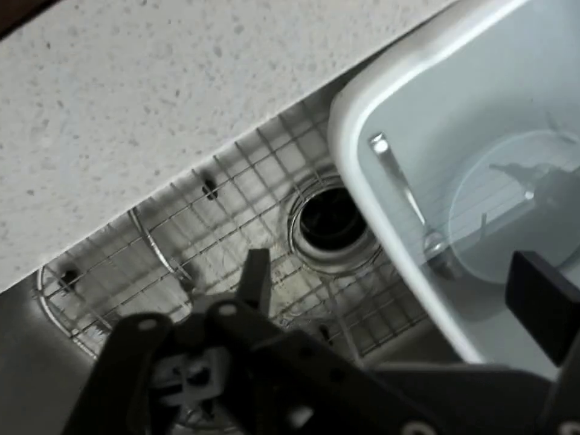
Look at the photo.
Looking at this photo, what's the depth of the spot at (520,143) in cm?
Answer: 49.2 cm
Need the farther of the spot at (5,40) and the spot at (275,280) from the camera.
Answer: The spot at (275,280)
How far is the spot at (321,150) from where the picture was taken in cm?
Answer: 49.6 cm
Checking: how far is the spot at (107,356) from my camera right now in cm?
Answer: 9.8 cm
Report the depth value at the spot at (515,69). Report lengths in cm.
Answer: 45.7 cm
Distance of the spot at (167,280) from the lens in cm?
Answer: 53.1 cm
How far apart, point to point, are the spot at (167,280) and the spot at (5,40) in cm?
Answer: 35.7 cm
